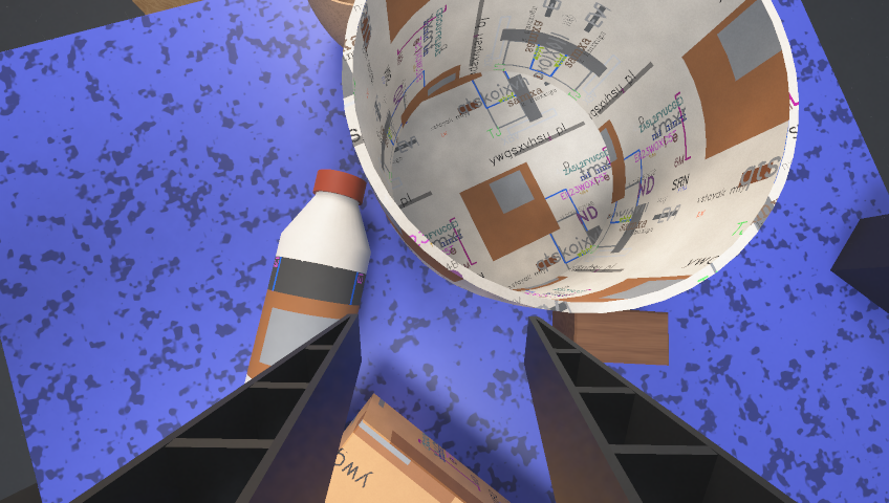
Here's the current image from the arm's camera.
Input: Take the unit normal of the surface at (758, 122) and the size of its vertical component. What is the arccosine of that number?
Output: 90 degrees
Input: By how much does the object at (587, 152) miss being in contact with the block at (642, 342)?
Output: 1.0 centimeters
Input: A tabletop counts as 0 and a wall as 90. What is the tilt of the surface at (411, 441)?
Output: 90 degrees
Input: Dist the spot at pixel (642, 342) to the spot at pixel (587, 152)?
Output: 13.3 centimeters
